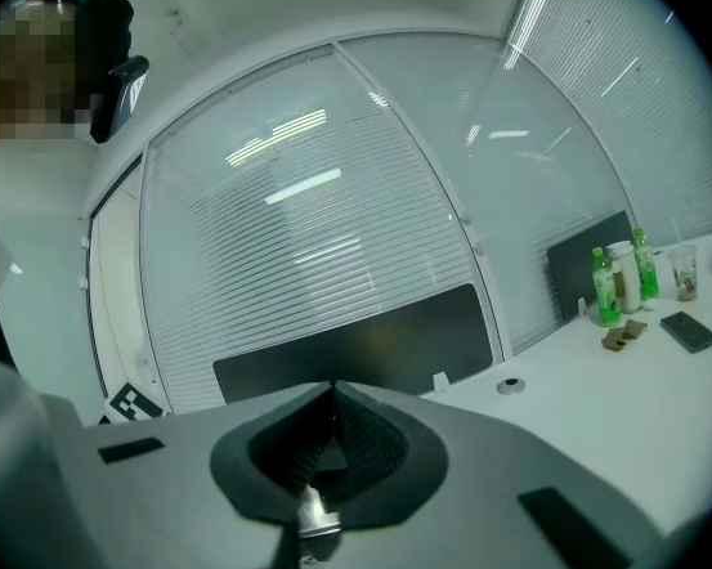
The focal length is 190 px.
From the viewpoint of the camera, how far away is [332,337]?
48.6 cm

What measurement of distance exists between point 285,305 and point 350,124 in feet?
2.173

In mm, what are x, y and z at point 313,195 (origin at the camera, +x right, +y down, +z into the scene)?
(-127, -278, 560)

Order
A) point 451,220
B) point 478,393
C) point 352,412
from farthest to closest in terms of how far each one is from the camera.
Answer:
point 451,220, point 478,393, point 352,412

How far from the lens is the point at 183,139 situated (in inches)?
25.32

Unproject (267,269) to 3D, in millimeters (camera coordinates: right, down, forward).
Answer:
(-266, -46, 545)

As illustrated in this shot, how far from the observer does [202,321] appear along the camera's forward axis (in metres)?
0.538

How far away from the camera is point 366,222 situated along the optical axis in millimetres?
544

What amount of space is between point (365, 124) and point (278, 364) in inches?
32.75

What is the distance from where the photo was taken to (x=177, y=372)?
0.525 m

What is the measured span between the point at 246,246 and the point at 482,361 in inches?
30.27

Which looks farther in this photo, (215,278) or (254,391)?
(215,278)

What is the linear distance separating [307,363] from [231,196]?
62.6 cm

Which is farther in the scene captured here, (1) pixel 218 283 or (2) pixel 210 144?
(2) pixel 210 144

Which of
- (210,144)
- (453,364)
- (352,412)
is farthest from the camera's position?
(210,144)

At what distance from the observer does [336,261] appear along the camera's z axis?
53.7 cm

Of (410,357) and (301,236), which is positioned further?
(301,236)

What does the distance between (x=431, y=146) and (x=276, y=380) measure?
34.21 inches

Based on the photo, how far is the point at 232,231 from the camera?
22.21 inches

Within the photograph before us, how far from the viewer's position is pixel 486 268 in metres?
0.507

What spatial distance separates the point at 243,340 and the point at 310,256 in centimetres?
33.2

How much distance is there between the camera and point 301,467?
0.064 metres

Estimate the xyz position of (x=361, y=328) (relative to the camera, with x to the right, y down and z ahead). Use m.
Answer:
(0.014, 0.112, 0.486)
